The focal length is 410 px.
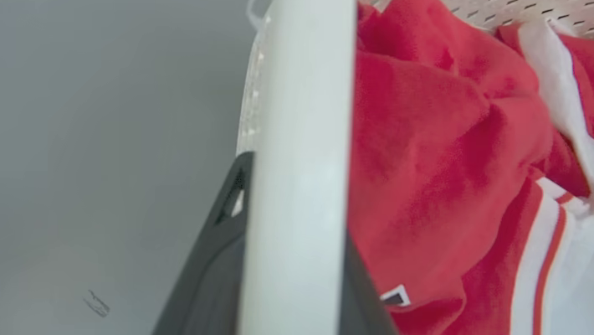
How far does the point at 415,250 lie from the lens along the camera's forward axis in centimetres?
13.2

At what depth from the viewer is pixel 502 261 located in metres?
0.17

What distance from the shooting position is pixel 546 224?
0.18m

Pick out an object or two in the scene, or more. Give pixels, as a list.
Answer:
- handle (304,64)

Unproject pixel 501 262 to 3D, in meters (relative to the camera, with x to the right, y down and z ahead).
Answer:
(0.082, 0.038, 0.173)

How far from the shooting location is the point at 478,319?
0.17 metres

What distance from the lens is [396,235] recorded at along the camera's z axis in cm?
13.0

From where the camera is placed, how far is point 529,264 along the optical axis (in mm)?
178

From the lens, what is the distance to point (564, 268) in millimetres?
189

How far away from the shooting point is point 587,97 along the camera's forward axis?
21.6 cm
